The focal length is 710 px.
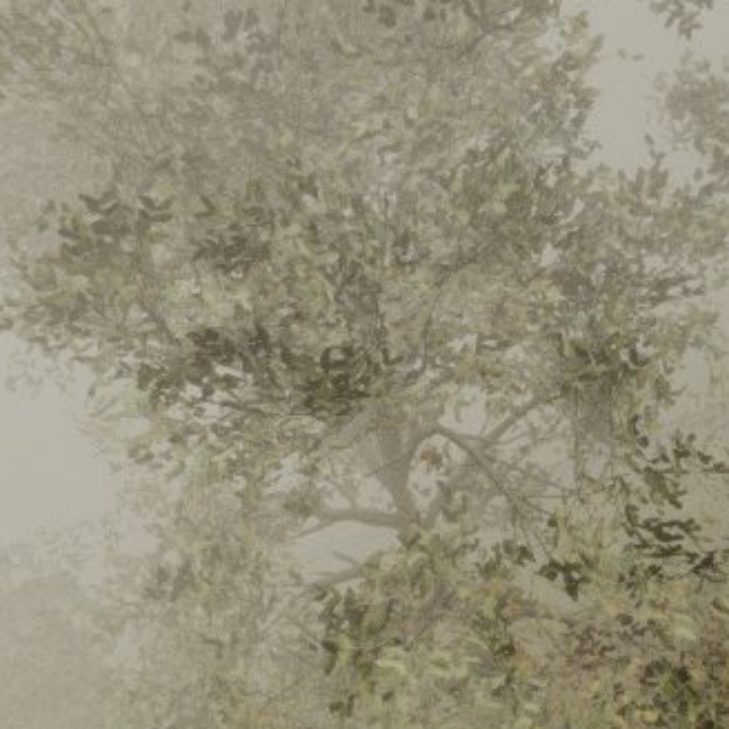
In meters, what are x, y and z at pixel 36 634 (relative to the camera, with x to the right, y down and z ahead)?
(-7.39, 6.10, 16.31)

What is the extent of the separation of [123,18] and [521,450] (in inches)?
316

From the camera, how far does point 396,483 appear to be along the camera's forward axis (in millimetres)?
11555

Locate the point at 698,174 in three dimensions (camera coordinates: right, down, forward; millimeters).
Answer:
(5125, -2907, 10713)

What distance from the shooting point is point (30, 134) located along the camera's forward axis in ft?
34.4

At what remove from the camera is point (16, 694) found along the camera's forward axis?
16303mm

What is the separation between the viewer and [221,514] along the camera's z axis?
1316 centimetres

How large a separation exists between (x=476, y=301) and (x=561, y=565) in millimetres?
3092

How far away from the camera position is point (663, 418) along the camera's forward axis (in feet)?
107

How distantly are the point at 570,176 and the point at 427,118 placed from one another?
1755 millimetres

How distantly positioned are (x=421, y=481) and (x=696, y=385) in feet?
59.6

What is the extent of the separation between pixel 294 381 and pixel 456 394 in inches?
147

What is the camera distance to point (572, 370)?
6.35 metres

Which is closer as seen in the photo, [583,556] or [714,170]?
[583,556]

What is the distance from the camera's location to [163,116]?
710 centimetres

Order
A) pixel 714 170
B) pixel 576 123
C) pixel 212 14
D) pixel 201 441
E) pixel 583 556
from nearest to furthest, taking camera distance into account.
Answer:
pixel 583 556
pixel 201 441
pixel 576 123
pixel 212 14
pixel 714 170

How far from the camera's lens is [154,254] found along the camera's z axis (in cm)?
1382

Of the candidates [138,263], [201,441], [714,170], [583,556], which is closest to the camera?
[138,263]

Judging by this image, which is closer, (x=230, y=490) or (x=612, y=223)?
(x=612, y=223)

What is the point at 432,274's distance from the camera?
25.8 feet

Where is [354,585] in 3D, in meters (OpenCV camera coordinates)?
(-0.35, 8.90, 28.65)

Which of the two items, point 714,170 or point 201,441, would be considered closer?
point 201,441

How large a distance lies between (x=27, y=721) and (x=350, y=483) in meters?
11.0
